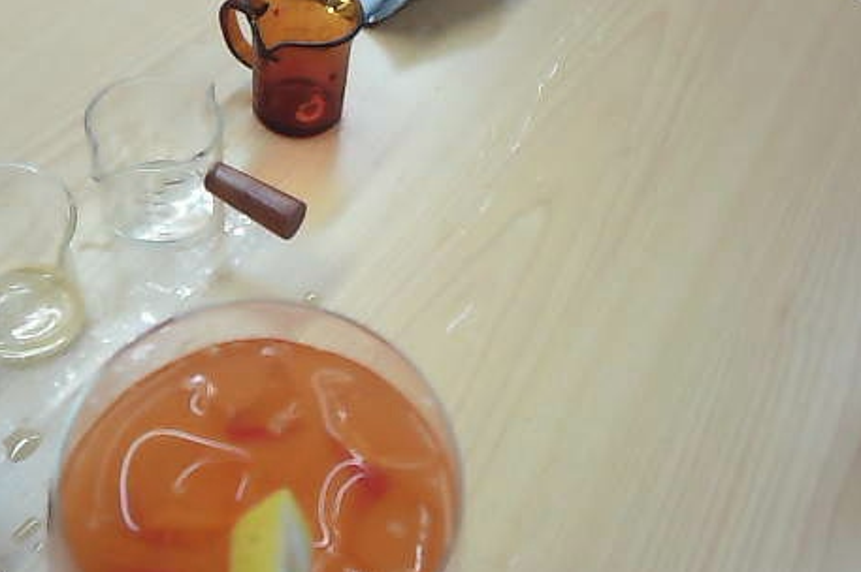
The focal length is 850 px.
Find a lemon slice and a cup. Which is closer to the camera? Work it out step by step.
Lemon slice: pixel (270, 539), depth ≈ 9.9 cm
Cup: pixel (308, 19), depth ≈ 43.5 cm
Compare the depths: 9.9 < 43.5
Answer: lemon slice
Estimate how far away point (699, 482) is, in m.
0.363
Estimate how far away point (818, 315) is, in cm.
42.2
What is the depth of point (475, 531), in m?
0.341
